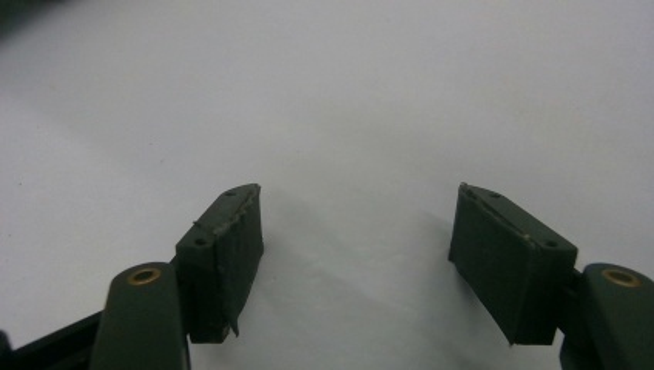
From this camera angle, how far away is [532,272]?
0.062 metres

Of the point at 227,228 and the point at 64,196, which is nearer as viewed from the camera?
the point at 227,228

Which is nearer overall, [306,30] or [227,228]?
[227,228]

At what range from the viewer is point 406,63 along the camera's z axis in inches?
5.89

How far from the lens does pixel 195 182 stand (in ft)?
0.386

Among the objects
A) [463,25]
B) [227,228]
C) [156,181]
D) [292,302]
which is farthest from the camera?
[463,25]

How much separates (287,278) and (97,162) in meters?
0.083

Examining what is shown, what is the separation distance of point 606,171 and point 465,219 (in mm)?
79

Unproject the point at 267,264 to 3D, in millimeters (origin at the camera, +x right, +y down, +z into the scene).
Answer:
(-18, 25, 103)

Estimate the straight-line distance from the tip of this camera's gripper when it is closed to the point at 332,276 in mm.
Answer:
25

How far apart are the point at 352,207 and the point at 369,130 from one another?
34 mm

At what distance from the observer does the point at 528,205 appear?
0.375ft

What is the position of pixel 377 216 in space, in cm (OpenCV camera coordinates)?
(1.7, 1.1, 11.2)

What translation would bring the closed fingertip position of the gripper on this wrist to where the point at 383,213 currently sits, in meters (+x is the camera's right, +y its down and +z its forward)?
(0.010, 0.003, 0.000)

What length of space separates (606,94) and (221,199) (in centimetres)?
16.3

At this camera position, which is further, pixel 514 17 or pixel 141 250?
pixel 514 17

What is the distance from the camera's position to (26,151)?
0.408 feet

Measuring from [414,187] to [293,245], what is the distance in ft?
0.152

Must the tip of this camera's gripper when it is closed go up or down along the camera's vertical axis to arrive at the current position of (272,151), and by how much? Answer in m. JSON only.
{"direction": "up", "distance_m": 0.019}

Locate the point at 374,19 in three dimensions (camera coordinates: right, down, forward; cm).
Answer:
(2.4, -8.2, 16.6)

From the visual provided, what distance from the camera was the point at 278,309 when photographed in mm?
97

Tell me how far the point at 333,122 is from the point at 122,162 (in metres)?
0.080

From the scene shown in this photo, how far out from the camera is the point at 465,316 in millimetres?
96

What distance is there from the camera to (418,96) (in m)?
0.140

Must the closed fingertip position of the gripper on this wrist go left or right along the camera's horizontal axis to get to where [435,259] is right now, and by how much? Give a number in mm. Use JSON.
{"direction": "right", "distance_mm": 25}

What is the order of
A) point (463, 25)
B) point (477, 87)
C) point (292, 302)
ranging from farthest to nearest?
point (463, 25) → point (477, 87) → point (292, 302)

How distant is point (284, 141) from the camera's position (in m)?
0.127
